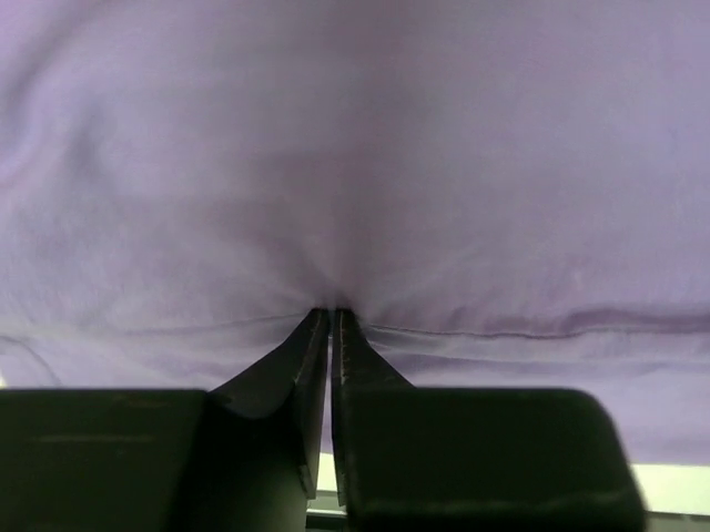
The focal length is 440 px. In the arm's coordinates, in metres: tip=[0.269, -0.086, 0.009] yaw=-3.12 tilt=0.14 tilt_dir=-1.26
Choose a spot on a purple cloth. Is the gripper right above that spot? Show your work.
Purple cloth: pixel (333, 222)
Where the gripper would land: (330, 319)
Offset right in the image ≈ 0.003 m
Offset up in the image ≈ 0.041 m
Image right, in the arm's axes = (cos(yaw), sin(yaw)) = (cos(-3.12), sin(-3.12)) = (-1.000, -0.022)
Image up, in the arm's axes = (-sin(yaw), cos(yaw)) = (0.022, -1.000)
Move = offset right · image right + offset up · image up = 0.003 · (-1.000, -0.022) + 0.041 · (0.022, -1.000) = (-0.002, -0.041) m
Goal = tip + move = (0.269, -0.086) + (-0.002, -0.041) = (0.267, -0.127) m
Distance to move = √((-0.002)² + (-0.041)²) = 0.041 m
Lined up (within 0.02 m)? 0.041 ≥ 0.02, so no
